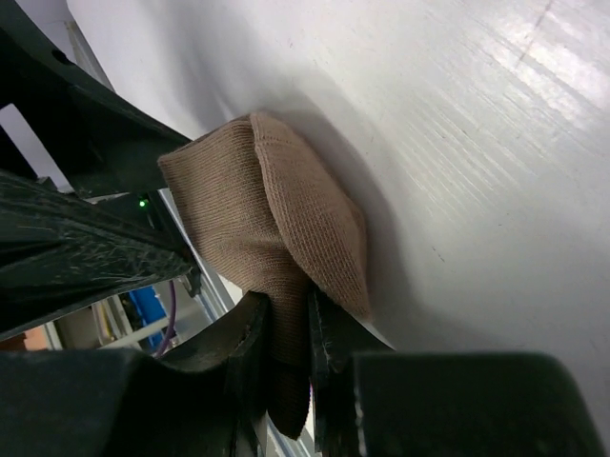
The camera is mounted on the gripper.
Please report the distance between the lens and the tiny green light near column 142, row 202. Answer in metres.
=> Its depth is about 0.387 metres.
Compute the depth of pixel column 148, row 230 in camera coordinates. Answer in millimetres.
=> 132 millimetres, roughly.
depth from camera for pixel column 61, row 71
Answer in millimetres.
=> Maybe 154 millimetres.
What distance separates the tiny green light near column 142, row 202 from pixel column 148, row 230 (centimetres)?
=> roughly 28.1 centimetres
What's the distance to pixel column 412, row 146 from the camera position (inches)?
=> Depth: 3.4 inches.
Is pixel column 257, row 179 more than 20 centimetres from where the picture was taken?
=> No.
